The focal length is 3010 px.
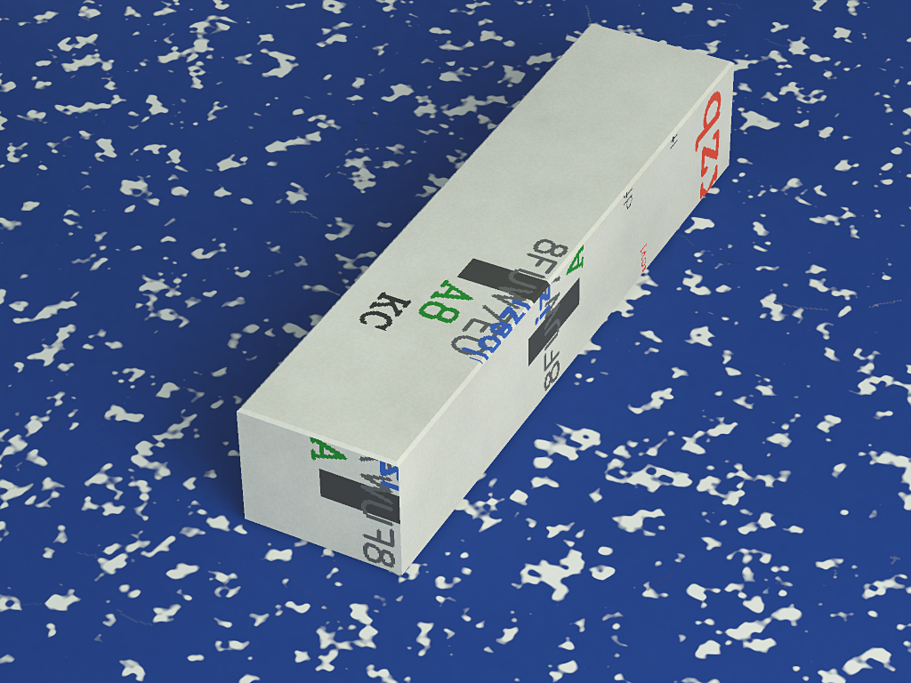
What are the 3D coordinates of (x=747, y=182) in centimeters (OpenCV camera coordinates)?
(7.9, -4.3, 81.4)

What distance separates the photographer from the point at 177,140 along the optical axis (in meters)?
0.834

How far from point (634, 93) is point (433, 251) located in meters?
0.085

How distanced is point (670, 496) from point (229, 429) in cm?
10.9

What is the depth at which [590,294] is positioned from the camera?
751 mm

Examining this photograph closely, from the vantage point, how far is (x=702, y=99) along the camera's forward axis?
2.576ft

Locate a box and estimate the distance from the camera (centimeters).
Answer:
[484, 299], 71.9 centimeters

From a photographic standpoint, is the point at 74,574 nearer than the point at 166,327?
Yes

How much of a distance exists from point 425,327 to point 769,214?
0.434 feet

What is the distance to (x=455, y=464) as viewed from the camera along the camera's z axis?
70.4 cm

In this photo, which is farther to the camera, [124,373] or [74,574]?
[124,373]

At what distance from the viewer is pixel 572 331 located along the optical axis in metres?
0.748

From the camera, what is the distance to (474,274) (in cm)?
72.7

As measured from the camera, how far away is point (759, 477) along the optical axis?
28.34 inches

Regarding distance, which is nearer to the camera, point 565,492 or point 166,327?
point 565,492

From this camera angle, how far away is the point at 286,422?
2.245ft

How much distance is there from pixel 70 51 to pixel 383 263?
0.590 ft

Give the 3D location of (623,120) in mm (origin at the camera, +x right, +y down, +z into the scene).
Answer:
(43, -57, 777)
